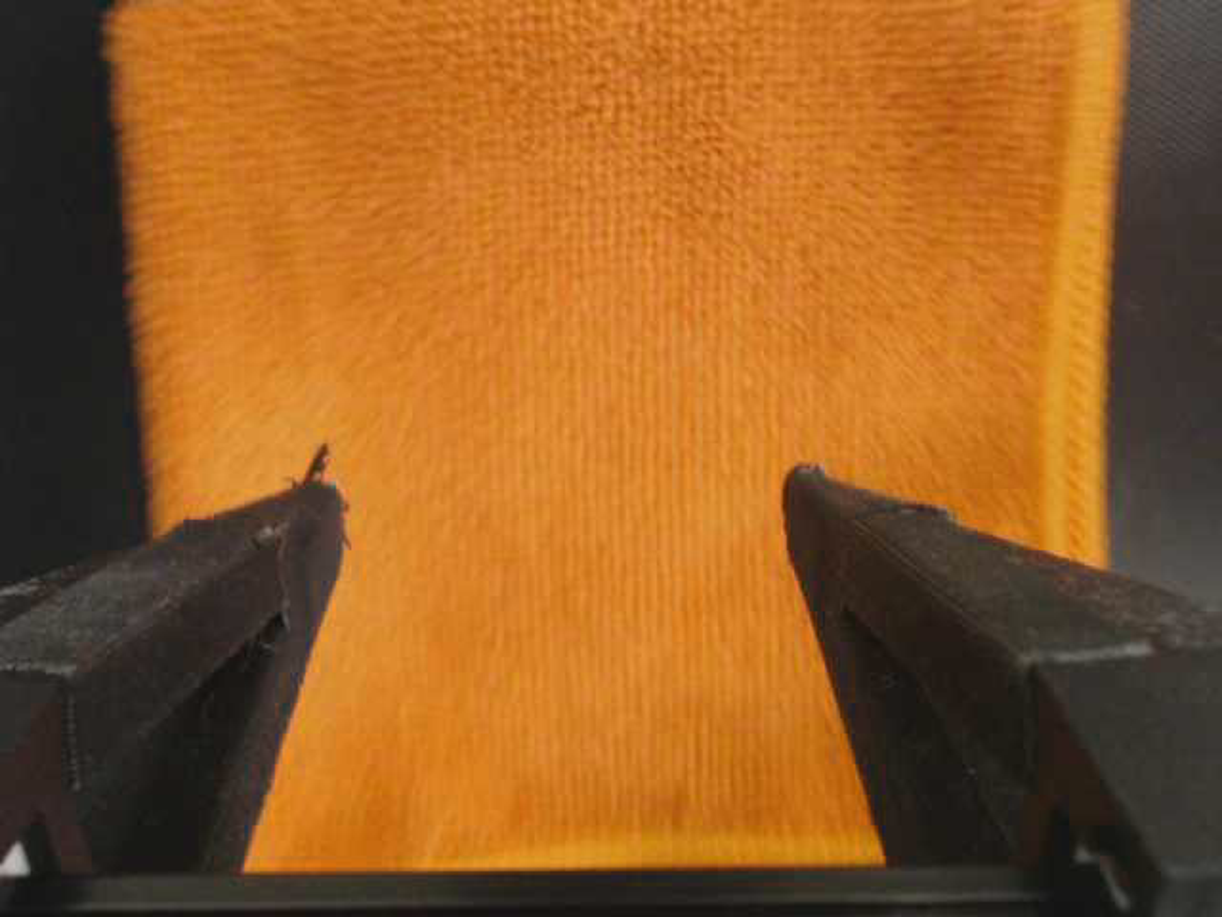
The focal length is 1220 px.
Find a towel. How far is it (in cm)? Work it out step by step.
Position in the image: (592, 287)
Endpoints: (147, 435), (1102, 435)
Span in the image = 1102 - 147 = 955 px
True span ~ 15.4 cm
Depth = focal length * true span / span in the image = 1220 * 15.4 / 955 = 19.7 cm
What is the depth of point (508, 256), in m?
0.19
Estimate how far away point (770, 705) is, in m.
0.20
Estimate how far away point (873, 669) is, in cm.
13.3
